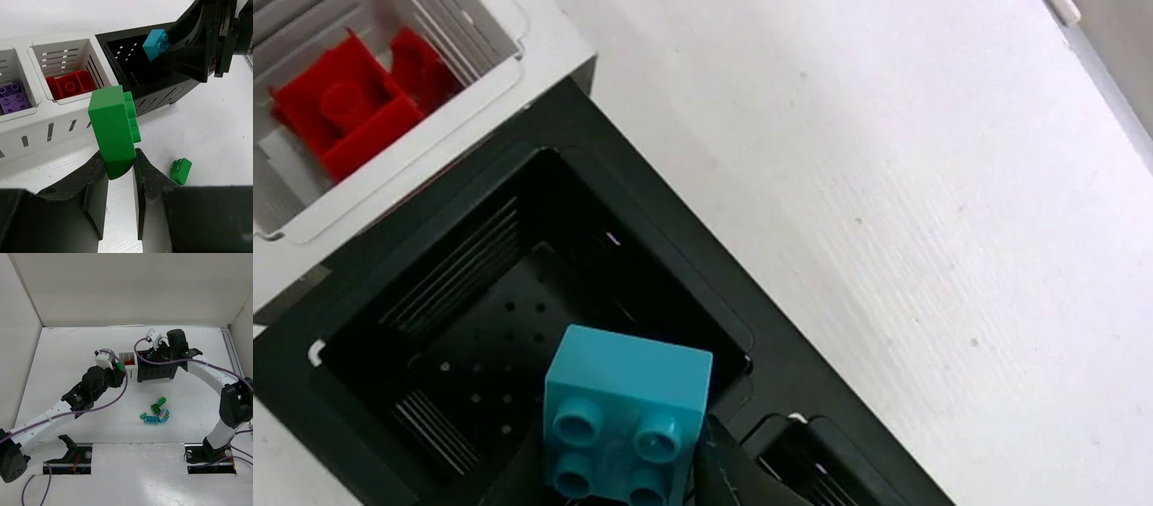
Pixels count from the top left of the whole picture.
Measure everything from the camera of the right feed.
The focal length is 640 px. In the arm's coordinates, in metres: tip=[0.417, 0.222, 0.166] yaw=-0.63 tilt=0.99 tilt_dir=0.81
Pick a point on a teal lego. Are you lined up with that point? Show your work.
Teal lego: pixel (626, 417)
Where the gripper would land, going straight down: (623, 432)
Gap right in the image ≈ -0.003 m
Gap up in the image ≈ 0.003 m
Image right, in the arm's axes = (cos(yaw), sin(yaw)) = (cos(-0.63), sin(-0.63)) = (0.808, -0.589)
Image up, in the arm's axes = (-sin(yaw), cos(yaw)) = (0.589, 0.808)
Move = gap right × image right + gap up × image up = -0.003 × (0.808, -0.589) + 0.003 × (0.589, 0.808) = (-0.001, 0.004) m
Target = tip + move = (0.417, 0.222) + (-0.001, 0.004) = (0.416, 0.226) m
Distance to move = √((-0.001)² + 0.004²) = 0.004 m
Lined up (within 0.02 m)? 0.004 < 0.02, so yes
